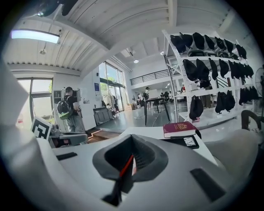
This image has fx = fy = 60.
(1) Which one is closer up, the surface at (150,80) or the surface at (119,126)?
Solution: the surface at (119,126)
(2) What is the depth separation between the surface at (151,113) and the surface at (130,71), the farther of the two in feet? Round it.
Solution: around 11 ft
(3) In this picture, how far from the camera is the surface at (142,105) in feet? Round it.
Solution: around 19 ft
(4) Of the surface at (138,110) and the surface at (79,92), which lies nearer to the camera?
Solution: the surface at (79,92)
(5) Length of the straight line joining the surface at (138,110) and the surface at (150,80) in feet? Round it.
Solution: around 11 ft
